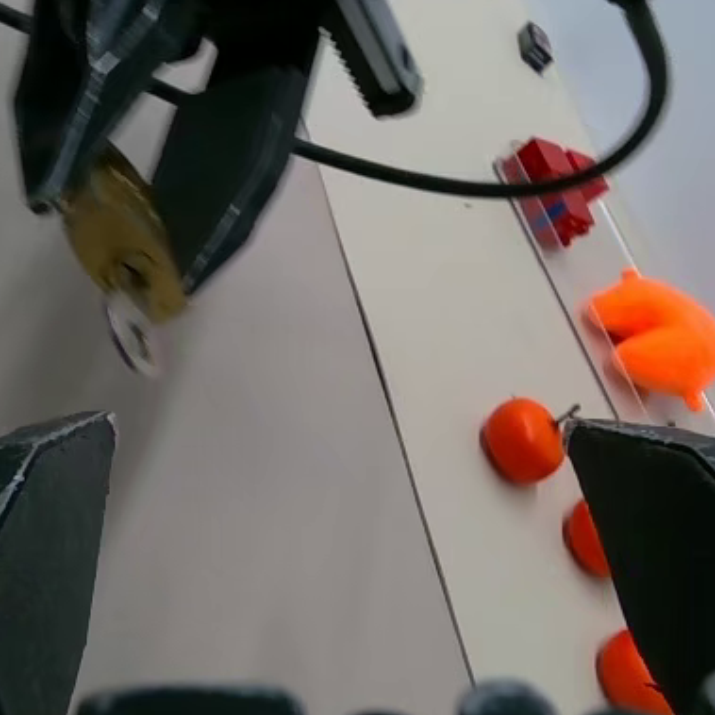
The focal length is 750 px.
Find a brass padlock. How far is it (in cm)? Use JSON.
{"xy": [110, 217], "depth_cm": 10.7}
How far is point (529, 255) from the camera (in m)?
0.509
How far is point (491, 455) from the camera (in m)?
0.365
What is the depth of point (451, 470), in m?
0.350
